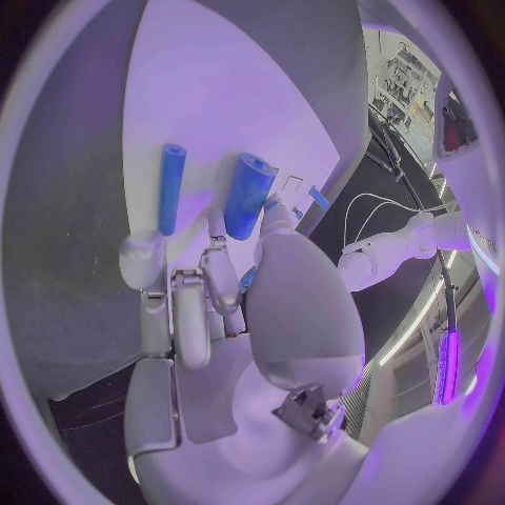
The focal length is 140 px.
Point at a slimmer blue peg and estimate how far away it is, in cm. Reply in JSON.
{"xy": [170, 186], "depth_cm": 7.3}
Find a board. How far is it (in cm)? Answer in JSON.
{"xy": [233, 95], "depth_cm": 7.1}
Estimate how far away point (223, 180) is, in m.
0.116
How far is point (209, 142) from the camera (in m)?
0.085
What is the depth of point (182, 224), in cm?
11.7
